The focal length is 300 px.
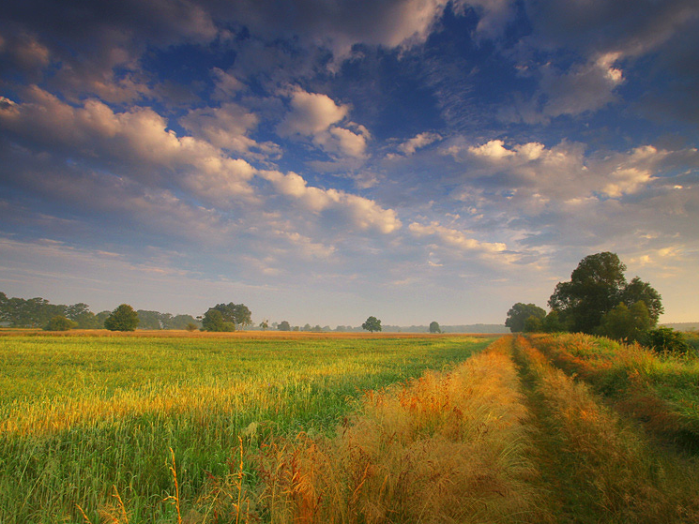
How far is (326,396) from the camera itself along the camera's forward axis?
950 centimetres

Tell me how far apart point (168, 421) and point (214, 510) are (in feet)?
14.4

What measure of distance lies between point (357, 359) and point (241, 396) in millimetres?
13600

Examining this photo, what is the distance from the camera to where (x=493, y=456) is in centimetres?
489

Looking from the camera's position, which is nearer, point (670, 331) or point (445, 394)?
point (445, 394)

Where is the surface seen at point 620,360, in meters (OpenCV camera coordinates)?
(11.29, 4.21, 12.53)

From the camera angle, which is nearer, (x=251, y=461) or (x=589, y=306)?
(x=251, y=461)

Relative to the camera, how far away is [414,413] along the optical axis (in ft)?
20.0

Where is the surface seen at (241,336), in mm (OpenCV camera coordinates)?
(-25995, 18456, 71942)

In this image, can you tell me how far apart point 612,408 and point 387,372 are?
329 inches

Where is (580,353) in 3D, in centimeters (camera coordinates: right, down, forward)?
(1400, 574, 1825)

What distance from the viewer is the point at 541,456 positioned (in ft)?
20.8

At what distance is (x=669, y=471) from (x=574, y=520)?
2097mm

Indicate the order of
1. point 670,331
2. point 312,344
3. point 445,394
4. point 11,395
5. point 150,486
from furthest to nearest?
point 312,344 > point 670,331 > point 11,395 > point 445,394 > point 150,486

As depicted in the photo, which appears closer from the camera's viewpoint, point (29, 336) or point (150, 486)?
point (150, 486)

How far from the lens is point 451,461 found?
159 inches

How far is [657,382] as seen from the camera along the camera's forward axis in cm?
964

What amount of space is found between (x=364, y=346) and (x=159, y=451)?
36797mm

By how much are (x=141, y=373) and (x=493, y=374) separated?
1611cm

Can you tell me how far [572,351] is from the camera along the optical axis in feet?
64.4

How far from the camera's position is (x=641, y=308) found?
37283 millimetres

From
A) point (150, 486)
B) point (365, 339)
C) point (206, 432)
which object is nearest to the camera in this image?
point (150, 486)

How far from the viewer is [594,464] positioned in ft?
18.2
